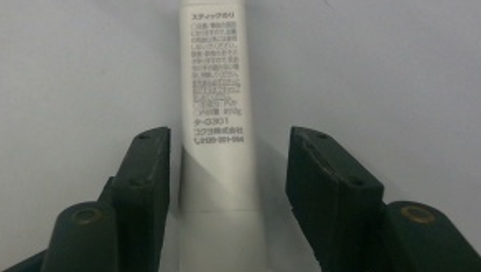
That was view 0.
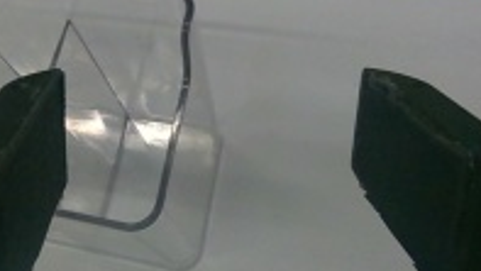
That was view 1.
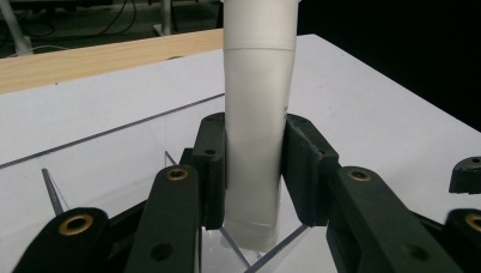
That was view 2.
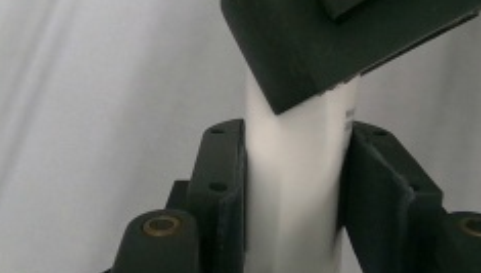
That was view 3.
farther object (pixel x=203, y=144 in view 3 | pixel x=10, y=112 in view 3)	pixel x=10, y=112 in view 3
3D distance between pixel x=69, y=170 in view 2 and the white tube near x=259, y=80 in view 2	0.172 m
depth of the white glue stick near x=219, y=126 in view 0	0.105 m
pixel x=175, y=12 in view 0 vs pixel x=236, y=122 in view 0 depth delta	0.021 m
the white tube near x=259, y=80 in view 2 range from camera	0.090 m
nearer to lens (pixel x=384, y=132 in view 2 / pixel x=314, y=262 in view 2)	pixel x=314, y=262 in view 2
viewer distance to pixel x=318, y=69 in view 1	0.239 m
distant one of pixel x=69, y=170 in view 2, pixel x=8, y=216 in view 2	pixel x=69, y=170 in view 2
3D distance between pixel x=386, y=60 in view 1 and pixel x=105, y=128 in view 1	0.127 m
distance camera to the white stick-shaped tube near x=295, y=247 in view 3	0.093 m
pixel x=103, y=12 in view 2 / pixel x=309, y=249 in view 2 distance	1.893 m
